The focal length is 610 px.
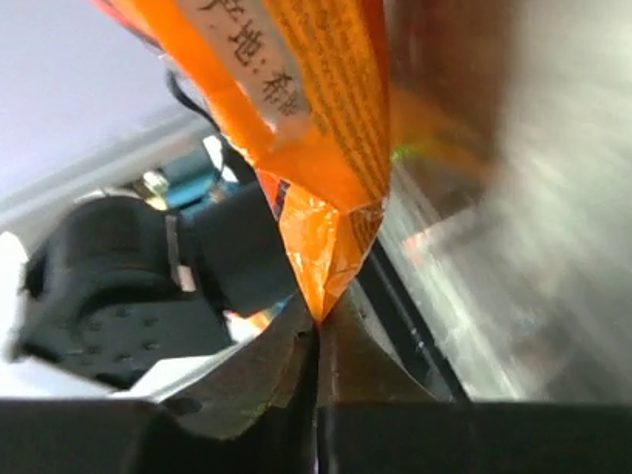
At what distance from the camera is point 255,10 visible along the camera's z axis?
69mm

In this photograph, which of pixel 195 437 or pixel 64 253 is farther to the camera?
pixel 64 253

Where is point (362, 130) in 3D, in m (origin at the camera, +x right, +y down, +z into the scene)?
(0.007, -0.016, 0.089)

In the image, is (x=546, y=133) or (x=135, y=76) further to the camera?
(x=135, y=76)

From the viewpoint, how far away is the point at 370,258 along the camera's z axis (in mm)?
246

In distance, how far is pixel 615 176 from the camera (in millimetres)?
59

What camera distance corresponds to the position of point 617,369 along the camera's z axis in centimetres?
8.1

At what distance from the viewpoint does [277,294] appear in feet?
0.982

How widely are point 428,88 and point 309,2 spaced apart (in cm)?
3.4

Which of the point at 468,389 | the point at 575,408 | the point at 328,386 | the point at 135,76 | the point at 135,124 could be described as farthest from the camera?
the point at 135,124

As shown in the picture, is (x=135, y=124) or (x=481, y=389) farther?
(x=135, y=124)

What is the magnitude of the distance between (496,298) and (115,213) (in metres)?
0.217

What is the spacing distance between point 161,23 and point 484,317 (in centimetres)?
9.9

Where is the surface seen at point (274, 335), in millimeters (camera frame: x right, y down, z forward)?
(-7, 17, 106)

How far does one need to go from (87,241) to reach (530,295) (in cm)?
22.6

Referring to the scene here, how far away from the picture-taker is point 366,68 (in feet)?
0.273

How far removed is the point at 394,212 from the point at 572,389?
0.087 metres

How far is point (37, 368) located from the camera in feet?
0.910

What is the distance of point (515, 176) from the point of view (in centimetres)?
8.3

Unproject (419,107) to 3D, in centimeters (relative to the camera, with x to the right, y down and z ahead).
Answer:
(1.9, -2.4, 10.9)

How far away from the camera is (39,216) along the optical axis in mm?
612

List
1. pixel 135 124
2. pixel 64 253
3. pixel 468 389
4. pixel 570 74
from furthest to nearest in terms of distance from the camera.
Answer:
pixel 135 124
pixel 64 253
pixel 468 389
pixel 570 74
